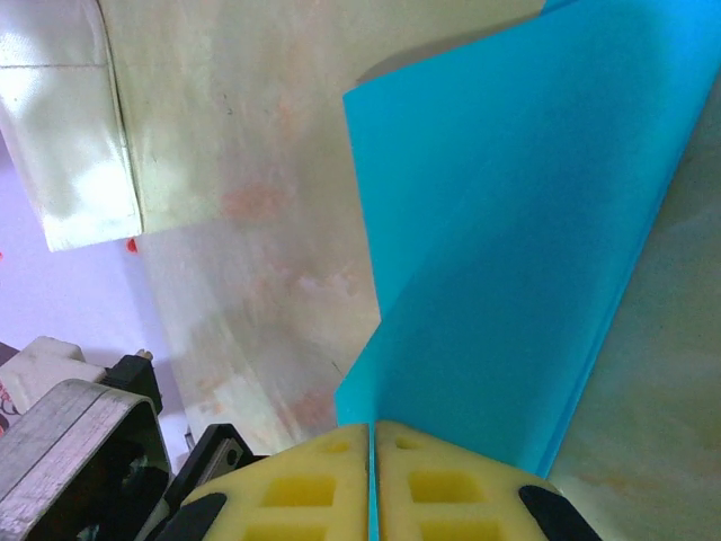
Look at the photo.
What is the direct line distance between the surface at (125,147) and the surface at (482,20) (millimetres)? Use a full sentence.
The vector from the surface at (125,147) to the surface at (482,20) has a length of 448 millimetres.

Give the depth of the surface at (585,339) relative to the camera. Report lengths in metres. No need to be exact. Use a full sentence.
From the lens, the surface at (585,339) is about 0.07 metres away.

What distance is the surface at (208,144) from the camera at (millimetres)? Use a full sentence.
In camera coordinates, the surface at (208,144) has a depth of 217 millimetres.

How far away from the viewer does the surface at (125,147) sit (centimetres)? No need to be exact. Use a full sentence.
Measured from the camera, the surface at (125,147) is 43 centimetres away.

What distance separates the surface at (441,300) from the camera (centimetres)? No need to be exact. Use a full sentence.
The surface at (441,300) appears at a camera distance of 9 centimetres.

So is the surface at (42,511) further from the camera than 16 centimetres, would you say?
no

